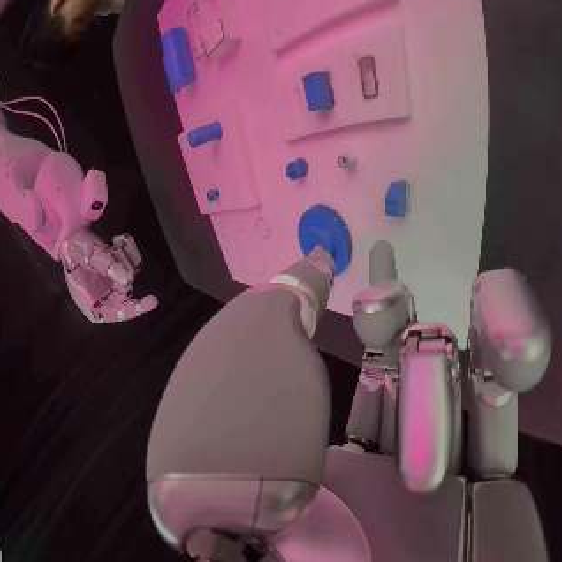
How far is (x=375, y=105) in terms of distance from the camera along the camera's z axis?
152mm

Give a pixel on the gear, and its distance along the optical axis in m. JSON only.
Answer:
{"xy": [324, 232], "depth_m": 0.236}

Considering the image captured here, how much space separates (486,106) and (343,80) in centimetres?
10.3

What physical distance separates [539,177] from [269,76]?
235 mm

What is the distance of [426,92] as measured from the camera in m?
0.13

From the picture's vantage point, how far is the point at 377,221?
7.96 inches

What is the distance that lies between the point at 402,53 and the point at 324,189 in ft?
0.40

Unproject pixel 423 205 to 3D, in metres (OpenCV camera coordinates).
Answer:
(0.108, -0.050, 0.165)

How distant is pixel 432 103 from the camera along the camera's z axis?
128 millimetres

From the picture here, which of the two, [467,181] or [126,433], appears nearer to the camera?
[467,181]

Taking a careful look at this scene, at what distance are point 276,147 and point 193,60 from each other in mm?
168

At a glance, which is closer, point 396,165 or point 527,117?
point 527,117

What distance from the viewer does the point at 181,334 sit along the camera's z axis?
3.879 ft

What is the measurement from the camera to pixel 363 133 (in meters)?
0.17

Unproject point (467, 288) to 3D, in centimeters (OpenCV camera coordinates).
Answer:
(15.2, 0.2, 16.2)

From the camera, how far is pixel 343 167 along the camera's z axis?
0.19m

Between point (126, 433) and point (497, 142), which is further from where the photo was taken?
point (126, 433)

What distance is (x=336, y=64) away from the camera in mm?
158
